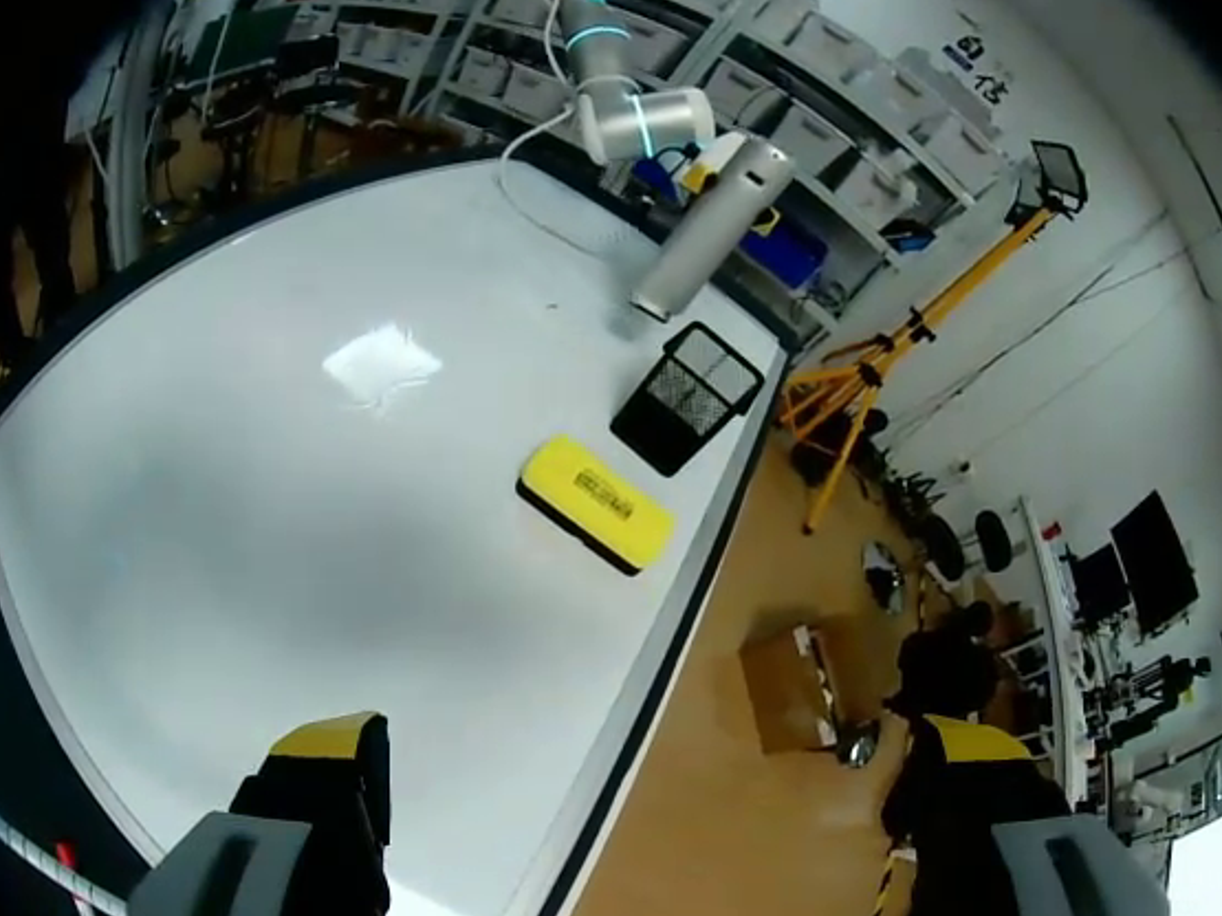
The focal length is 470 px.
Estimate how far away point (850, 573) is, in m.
1.856
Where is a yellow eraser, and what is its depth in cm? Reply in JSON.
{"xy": [566, 481], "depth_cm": 31.0}
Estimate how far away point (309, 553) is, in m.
0.219
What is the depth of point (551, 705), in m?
0.257
